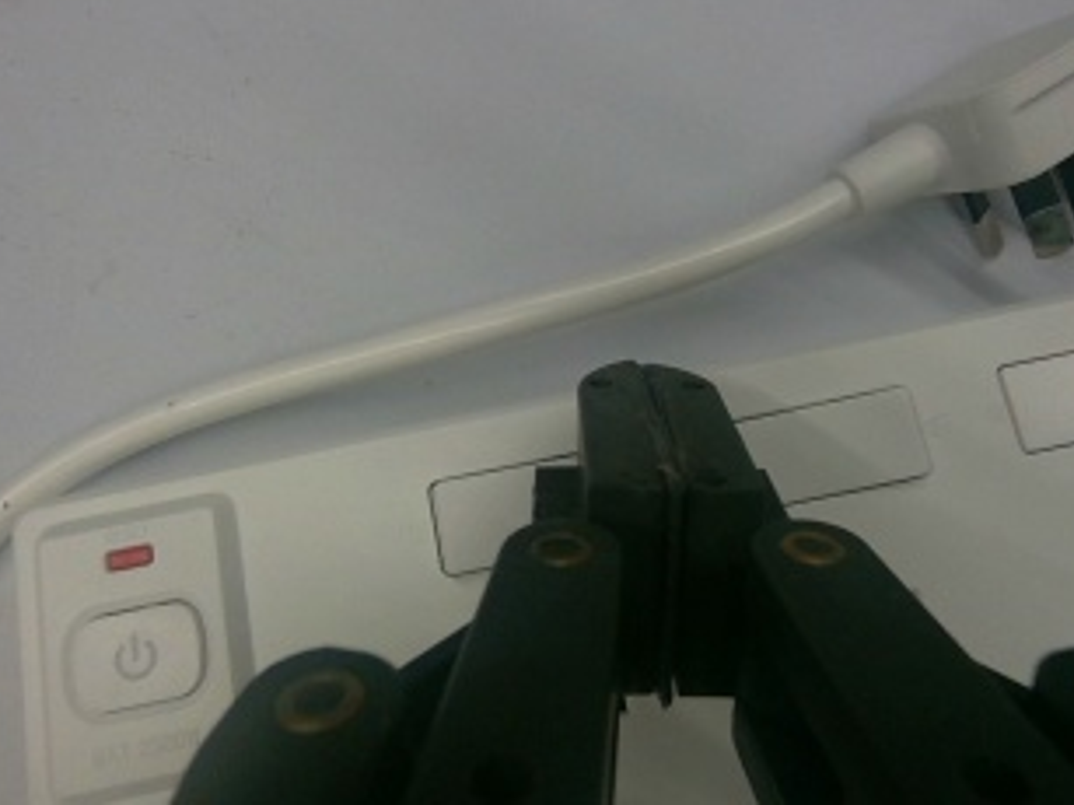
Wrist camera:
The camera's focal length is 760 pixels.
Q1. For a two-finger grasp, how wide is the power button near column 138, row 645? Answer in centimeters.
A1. 1.8 cm

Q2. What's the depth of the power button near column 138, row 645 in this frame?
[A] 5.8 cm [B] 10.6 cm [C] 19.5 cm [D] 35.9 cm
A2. B

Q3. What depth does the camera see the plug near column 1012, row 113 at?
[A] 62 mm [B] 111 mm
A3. B

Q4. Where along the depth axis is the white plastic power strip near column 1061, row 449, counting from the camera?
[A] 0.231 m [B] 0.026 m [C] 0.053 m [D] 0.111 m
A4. D

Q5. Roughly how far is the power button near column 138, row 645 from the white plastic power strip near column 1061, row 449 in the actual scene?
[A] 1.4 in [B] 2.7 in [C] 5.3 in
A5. C

